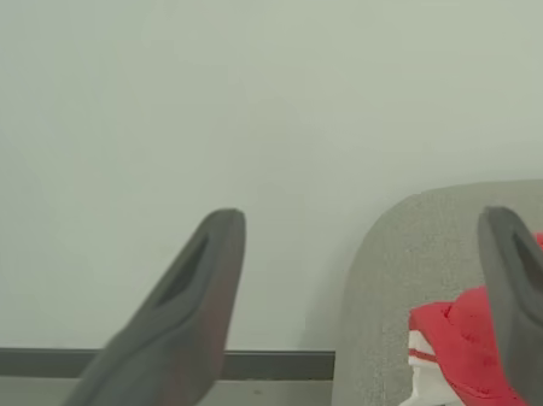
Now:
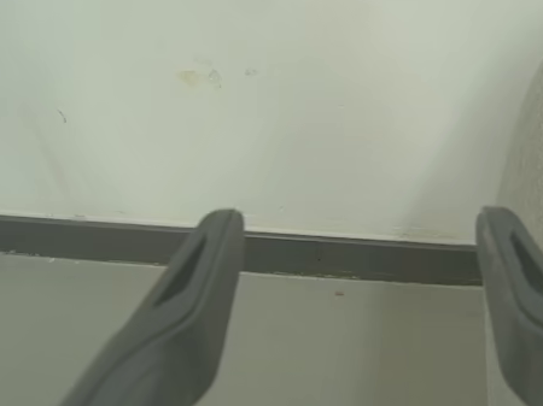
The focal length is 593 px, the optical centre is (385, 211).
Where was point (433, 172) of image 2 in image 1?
[314, 304]
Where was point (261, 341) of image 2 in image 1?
out of view
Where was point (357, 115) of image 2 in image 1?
[259, 270]
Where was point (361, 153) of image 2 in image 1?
[264, 294]
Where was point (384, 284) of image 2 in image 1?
[290, 382]
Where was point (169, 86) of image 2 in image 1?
[129, 257]
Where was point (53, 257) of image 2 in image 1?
[37, 376]
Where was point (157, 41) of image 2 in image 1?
[121, 230]
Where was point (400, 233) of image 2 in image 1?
[297, 344]
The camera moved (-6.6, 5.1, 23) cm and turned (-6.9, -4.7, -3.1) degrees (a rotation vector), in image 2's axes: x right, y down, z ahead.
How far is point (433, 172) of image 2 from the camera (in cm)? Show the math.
In image 1: (314, 304)
Lens distortion: small
Corrected for the turn = (314, 304) rotated by (6.9, 4.7, 3.1) degrees = (361, 229)
Parallax in x = 361 - 433 = -72 px
Pixels from centre = 361 - 385 = -24 px
Depth = (focal length * move right - pixels from centre * move ahead) / parallax = (593 * (-6.6) - (-24) * 23) / (-72) = (-3913.8 - (-552)) / (-72) = -3361.8 / (-72) = 46.7 cm
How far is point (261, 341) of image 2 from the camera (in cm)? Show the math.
In image 1: out of view, so can't triangulate
Depth ~ 51.0 cm
